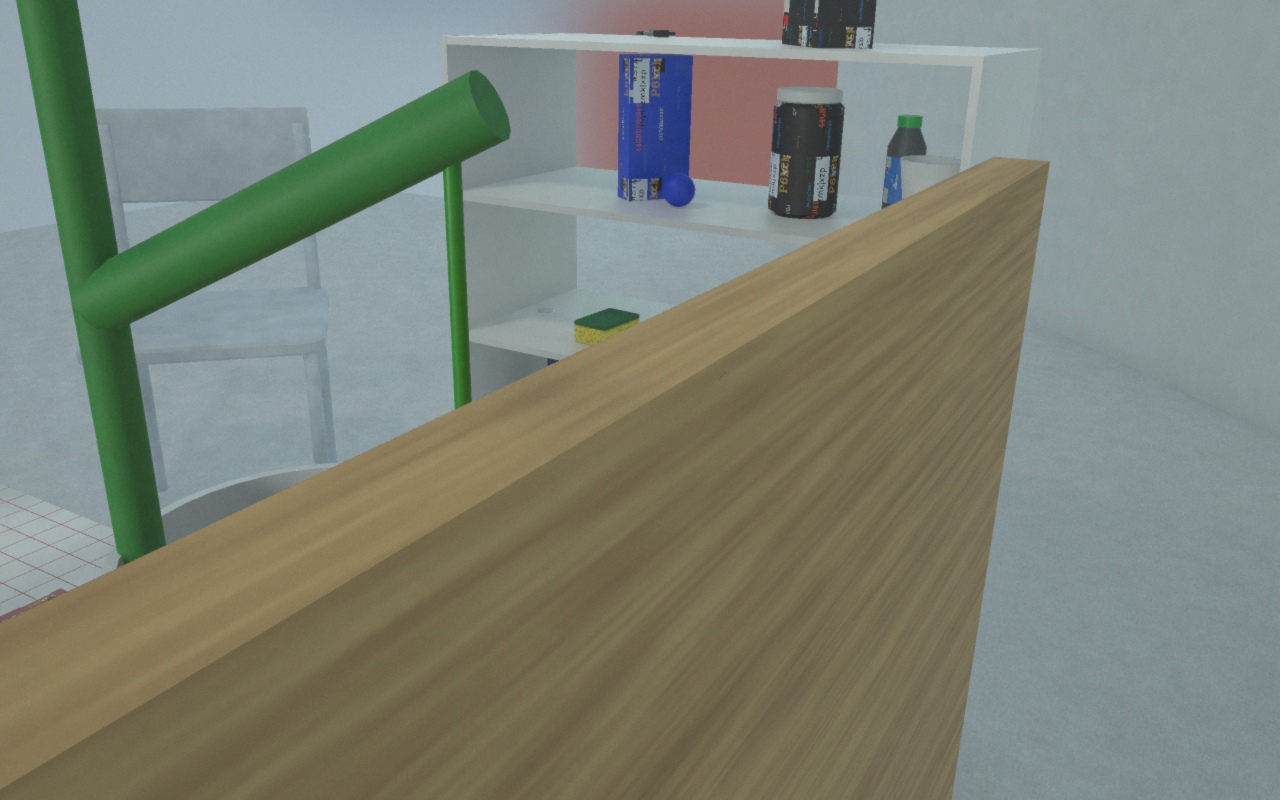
Prompt: Who's closer to the camera, the spot at pixel [123, 256] or the spot at pixel [63, 294]?
Response: The spot at pixel [123, 256].

Prompt: how far apart the spot at pixel [63, 294] and the spot at pixel [105, 143]
Round it.
Response: Around 215cm.

Prompt: From where this photo was taken, how far away is the spot at pixel [105, 143]? Round it.
Response: Around 211cm.

Prompt: Work out whether the spot at pixel [478, 50] or the spot at pixel [14, 646] is the more distant one.
Response: The spot at pixel [478, 50].

Prompt: Find the distance between the spot at pixel [83, 70] and the camera. Round it.
Response: Around 21cm.

Prompt: What is the Euclidean distance between the spot at pixel [452, 221] and the spot at pixel [123, 256]? Round it.
Response: Around 7cm.

Prompt: quick q: the spot at pixel [452, 221] under 15cm from the cam?
Response: No.

Prompt: dist the spot at pixel [14, 646] to the spot at pixel [83, 70]? Round it.
Response: Around 16cm.

